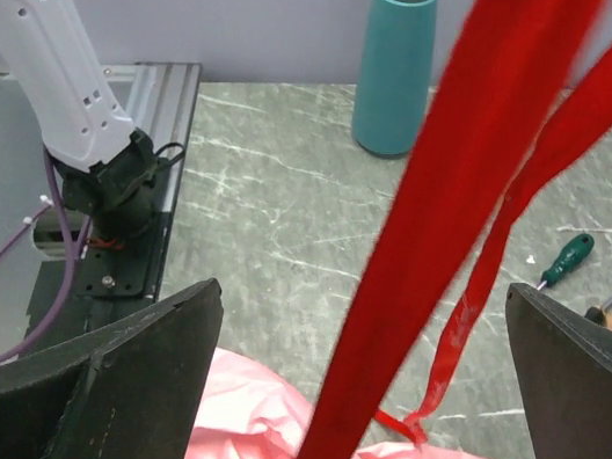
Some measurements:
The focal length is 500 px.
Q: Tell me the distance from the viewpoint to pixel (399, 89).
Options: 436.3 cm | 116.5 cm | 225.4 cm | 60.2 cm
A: 60.2 cm
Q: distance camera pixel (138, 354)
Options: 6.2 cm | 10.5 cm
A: 10.5 cm
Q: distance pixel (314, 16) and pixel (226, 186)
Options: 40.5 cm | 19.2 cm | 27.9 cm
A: 27.9 cm
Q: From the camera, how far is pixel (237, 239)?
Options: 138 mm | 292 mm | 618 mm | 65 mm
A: 618 mm
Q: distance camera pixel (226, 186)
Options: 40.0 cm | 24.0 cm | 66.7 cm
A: 66.7 cm
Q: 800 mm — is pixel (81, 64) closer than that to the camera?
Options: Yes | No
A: Yes
